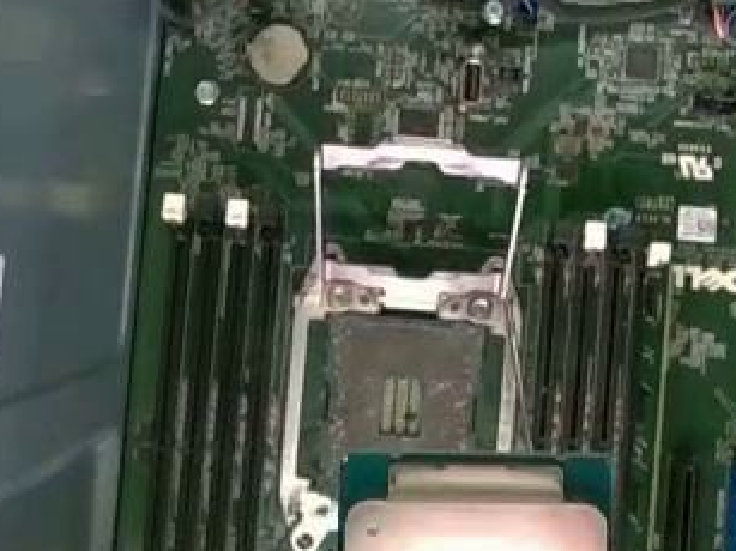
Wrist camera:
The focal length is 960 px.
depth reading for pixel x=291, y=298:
32.1 centimetres
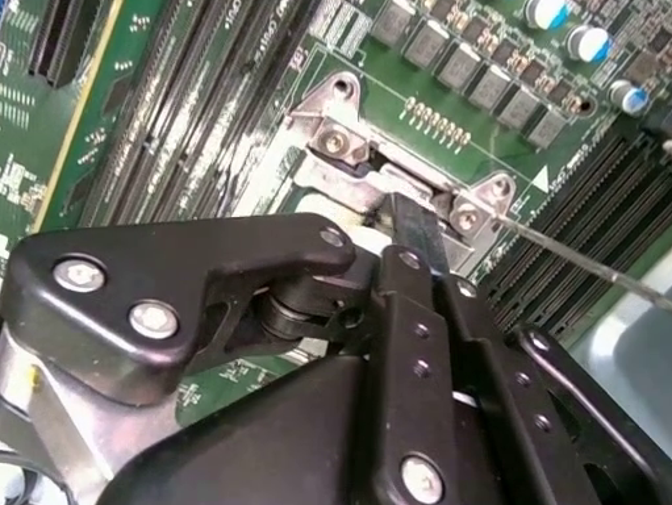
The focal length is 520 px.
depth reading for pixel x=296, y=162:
15.3 centimetres
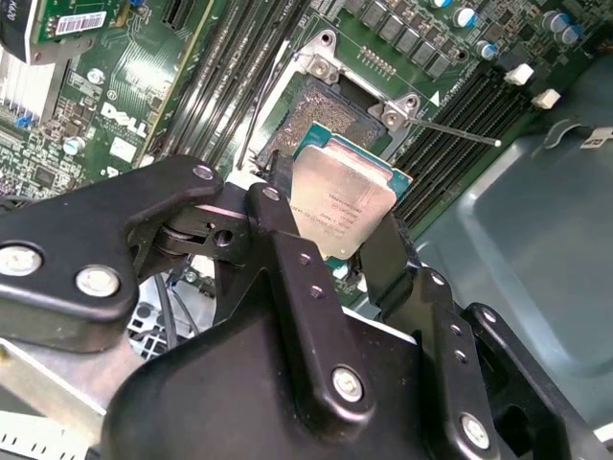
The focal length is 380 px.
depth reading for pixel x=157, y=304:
31.2 centimetres
